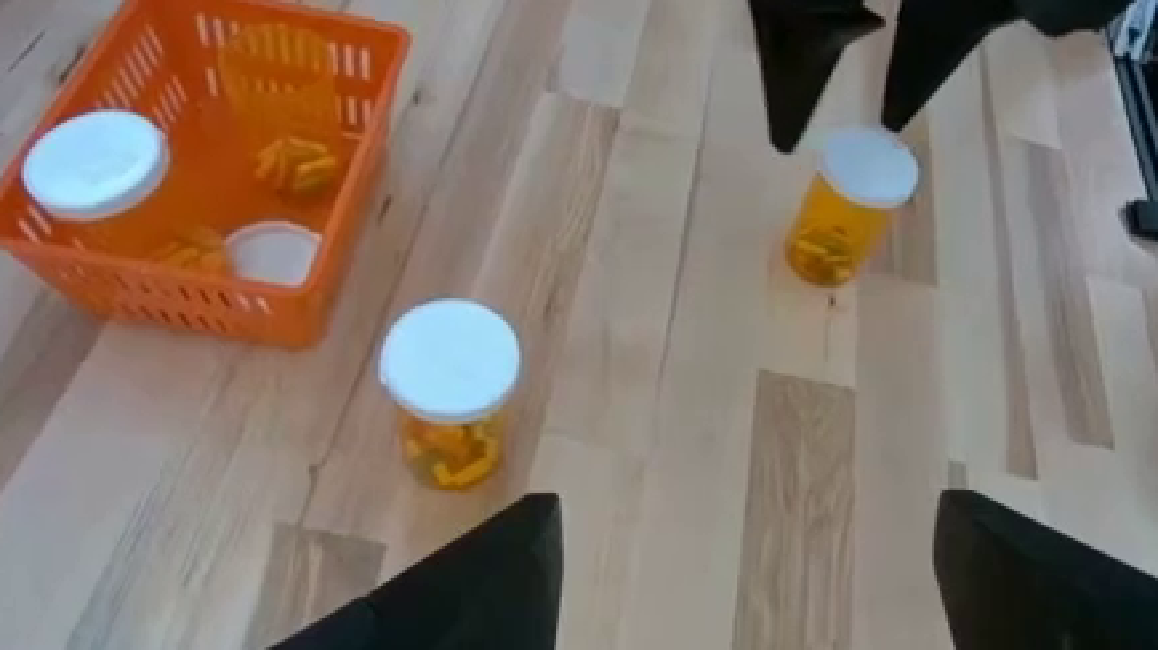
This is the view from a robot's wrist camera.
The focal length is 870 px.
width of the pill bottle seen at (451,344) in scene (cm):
3.9
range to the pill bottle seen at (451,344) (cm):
28.6
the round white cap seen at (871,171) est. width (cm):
4.5
